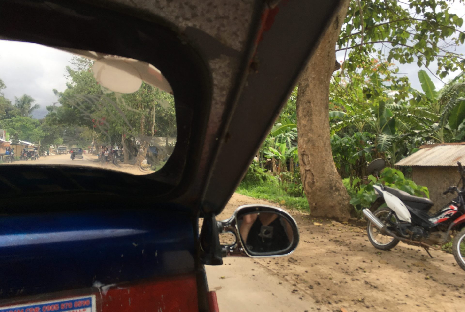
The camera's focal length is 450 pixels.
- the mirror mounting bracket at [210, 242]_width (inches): 1.9
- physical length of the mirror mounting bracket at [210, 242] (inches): 5.1
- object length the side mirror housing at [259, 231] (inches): 8.4
